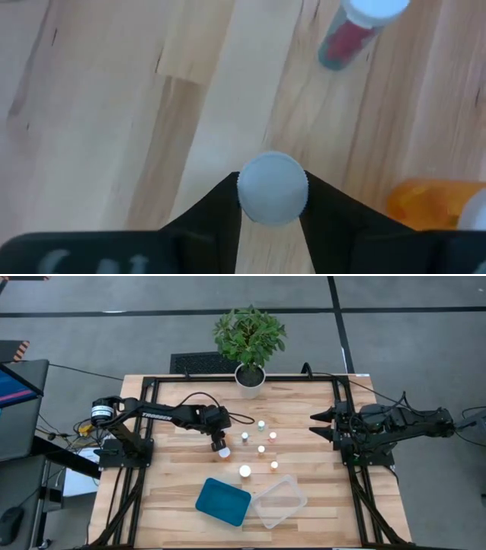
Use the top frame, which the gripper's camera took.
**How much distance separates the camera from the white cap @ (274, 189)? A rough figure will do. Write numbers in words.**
Nine centimetres.

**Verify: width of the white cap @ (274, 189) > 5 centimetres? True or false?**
False.

